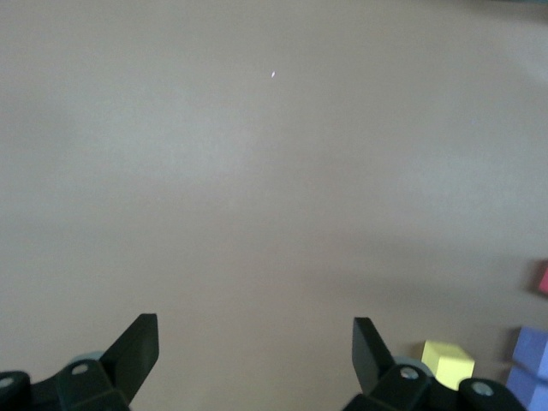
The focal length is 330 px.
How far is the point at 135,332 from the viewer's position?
0.130m

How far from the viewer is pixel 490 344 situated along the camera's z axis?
61.0cm

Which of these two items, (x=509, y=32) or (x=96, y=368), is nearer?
(x=96, y=368)

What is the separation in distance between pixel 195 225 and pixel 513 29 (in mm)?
656

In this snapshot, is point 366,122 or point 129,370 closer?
point 129,370

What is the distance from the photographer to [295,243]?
60.9 cm

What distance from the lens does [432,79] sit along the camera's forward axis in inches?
22.86

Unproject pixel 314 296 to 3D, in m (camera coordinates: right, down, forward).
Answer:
(0.070, 0.162, 0.615)

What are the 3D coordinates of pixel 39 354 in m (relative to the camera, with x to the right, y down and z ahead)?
(-0.462, 0.284, 0.642)

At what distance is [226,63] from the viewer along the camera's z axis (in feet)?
1.939

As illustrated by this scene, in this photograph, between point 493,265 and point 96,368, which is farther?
point 493,265

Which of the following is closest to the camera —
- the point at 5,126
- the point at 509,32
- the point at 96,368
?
the point at 96,368

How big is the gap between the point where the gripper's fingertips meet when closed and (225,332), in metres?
0.500

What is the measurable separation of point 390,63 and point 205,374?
667mm

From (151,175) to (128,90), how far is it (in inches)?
6.33

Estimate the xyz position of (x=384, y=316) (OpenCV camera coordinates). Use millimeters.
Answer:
(199, 199, 613)

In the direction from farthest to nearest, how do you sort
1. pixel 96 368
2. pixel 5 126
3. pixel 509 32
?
1. pixel 5 126
2. pixel 509 32
3. pixel 96 368

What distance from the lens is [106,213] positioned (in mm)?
618

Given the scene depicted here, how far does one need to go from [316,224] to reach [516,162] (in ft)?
1.224

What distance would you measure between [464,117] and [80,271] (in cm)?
76.1

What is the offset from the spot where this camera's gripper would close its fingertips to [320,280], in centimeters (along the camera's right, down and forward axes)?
(9.1, 6.9, 44.8)

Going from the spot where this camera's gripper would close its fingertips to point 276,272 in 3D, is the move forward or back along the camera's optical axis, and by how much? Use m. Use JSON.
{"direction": "forward", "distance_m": 0.450}

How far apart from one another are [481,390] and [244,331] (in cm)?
57.2

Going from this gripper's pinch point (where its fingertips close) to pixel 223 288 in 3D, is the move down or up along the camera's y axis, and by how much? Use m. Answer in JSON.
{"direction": "down", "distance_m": 0.085}

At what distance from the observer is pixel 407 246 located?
0.602 m

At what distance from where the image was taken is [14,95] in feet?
1.994

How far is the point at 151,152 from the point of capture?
1.990 feet
